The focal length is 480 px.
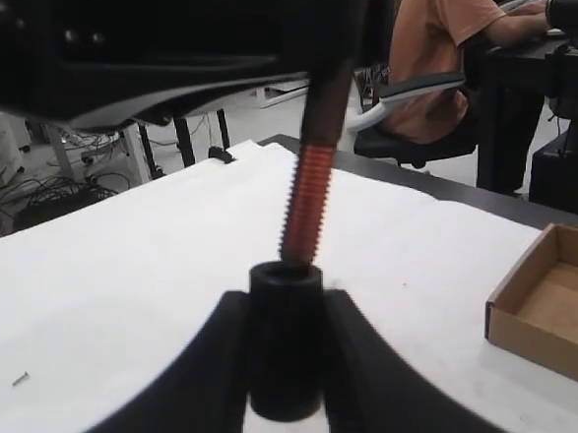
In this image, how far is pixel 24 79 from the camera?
0.114 meters

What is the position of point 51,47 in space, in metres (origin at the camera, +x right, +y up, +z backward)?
(-0.054, 0.038, -0.109)

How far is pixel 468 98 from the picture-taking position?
5.029 ft

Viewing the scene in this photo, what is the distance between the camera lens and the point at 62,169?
2.748 meters

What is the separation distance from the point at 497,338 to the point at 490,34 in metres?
1.119

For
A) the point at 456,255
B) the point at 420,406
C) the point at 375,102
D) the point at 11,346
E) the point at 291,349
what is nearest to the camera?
the point at 420,406

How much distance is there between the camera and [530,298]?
0.457m

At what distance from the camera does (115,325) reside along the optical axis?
0.488 meters

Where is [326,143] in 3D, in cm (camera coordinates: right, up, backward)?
(0.8, 1.6, -10.5)

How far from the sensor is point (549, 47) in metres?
1.244

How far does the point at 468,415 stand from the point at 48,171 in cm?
313.8

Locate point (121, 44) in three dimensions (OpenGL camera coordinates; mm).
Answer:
(-40, 41, -114)

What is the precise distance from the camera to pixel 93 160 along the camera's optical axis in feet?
9.447

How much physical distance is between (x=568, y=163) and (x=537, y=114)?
0.767 ft

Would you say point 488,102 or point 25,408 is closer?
point 25,408

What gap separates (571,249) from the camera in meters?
0.492

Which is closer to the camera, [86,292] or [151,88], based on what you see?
[151,88]

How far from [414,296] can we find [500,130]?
43.14 inches

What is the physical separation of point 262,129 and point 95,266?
8.400 feet

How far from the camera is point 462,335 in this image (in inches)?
16.92

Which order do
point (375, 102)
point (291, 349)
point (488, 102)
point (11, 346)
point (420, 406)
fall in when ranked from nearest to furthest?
point (420, 406)
point (291, 349)
point (11, 346)
point (488, 102)
point (375, 102)

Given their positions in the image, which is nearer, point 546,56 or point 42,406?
point 42,406

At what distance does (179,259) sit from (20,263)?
0.209 meters
